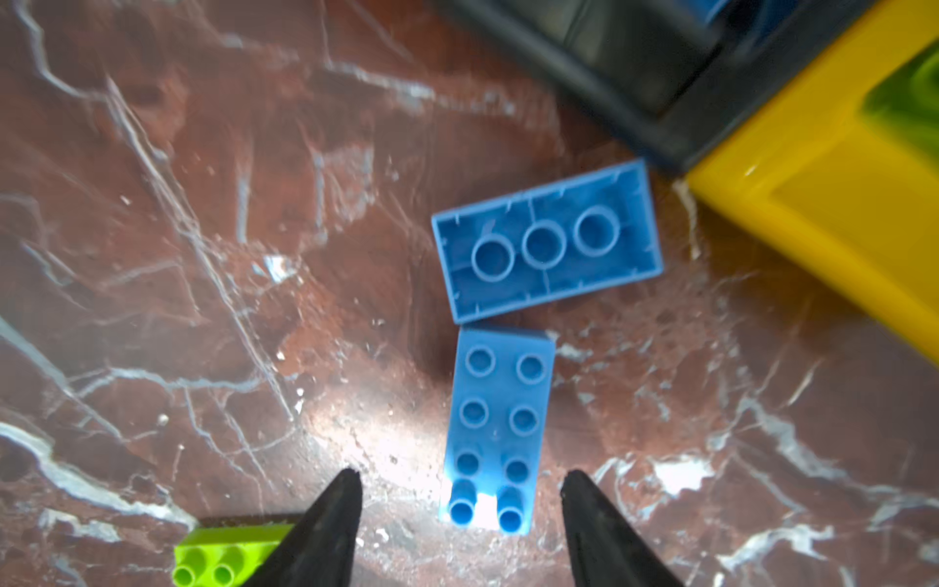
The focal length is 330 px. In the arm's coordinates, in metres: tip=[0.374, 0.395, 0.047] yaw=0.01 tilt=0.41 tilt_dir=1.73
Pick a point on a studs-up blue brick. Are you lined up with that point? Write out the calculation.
Studs-up blue brick: at (500, 427)
Spot straight below the gripper: (463, 457)
Gap right in the image ≈ 0.012 m
Gap up in the image ≈ 0.009 m
Image right, in the arm's axes = (cos(yaw), sin(yaw)) = (cos(0.01), sin(0.01)) = (1.000, 0.010)
Image up, in the arm's axes = (-sin(yaw), cos(yaw)) = (-0.010, 1.000)
Move = gap right · image right + gap up · image up = 0.012 · (1.000, 0.010) + 0.009 · (-0.010, 1.000) = (0.012, 0.009) m
Target = tip + move = (0.374, 0.395) + (0.012, 0.009) = (0.386, 0.404) m
Distance to move = √(0.012² + 0.009²) = 0.015 m
Lined up (within 0.02 m)? 0.015 < 0.02, so yes
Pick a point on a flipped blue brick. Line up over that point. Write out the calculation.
Flipped blue brick: at (547, 238)
Spot straight below the gripper: (463, 457)
Gap right in the image ≈ 0.026 m
Gap up in the image ≈ 0.066 m
Image right, in the arm's axes = (cos(yaw), sin(yaw)) = (cos(0.01), sin(0.01)) = (1.000, 0.010)
Image up, in the arm's axes = (-sin(yaw), cos(yaw)) = (-0.010, 1.000)
Move = gap right · image right + gap up · image up = 0.026 · (1.000, 0.010) + 0.066 · (-0.010, 1.000) = (0.025, 0.066) m
Target = tip + move = (0.374, 0.395) + (0.025, 0.066) = (0.399, 0.461) m
Distance to move = √(0.025² + 0.066²) = 0.071 m
Lined up before the move (within 0.02 m)? 0.071 ≥ 0.02, so no
